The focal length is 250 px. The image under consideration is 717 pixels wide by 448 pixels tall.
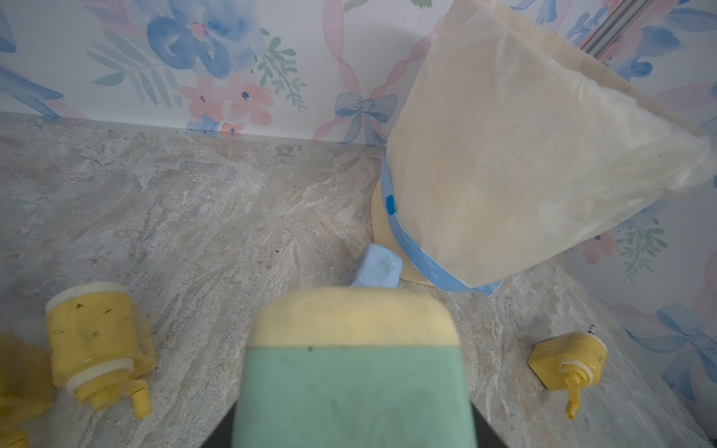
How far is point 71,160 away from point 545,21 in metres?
0.84

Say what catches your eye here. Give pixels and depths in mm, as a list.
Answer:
- green sharpener [350,387]: 53 mm
- yellow sharpener [98,340]: 181 mm

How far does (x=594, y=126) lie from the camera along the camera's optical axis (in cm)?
17.2

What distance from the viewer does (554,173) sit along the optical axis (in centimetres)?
20.0

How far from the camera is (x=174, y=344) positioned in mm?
261

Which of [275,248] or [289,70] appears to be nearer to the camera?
[275,248]

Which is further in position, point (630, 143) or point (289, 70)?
point (289, 70)

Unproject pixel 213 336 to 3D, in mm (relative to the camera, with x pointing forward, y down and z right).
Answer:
(276, 112, -155)

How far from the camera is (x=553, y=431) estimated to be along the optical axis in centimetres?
35.8

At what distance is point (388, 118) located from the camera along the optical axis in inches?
22.67

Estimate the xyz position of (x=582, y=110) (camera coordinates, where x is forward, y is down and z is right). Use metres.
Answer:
(0.170, -0.075, 0.155)

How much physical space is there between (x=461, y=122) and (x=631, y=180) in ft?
0.46

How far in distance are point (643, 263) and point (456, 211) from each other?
0.59 metres

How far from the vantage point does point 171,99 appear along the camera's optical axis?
0.40 meters

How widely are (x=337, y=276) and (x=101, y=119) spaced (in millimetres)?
434

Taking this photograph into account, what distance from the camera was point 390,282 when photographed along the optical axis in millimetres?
301

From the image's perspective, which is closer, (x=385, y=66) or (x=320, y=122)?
(x=385, y=66)

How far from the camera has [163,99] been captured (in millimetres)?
401
